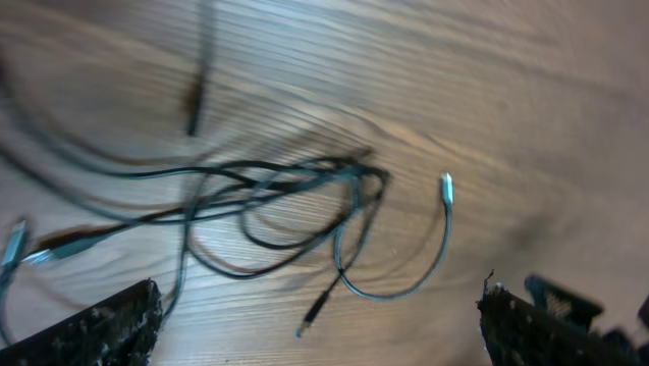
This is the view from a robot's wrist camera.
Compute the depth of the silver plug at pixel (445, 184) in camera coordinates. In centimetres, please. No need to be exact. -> 35 centimetres
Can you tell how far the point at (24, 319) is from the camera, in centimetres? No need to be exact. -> 26 centimetres
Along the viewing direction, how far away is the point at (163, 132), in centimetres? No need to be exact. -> 23 centimetres
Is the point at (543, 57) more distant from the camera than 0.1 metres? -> yep
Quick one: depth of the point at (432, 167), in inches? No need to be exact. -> 13 inches
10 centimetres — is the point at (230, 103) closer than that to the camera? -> nope
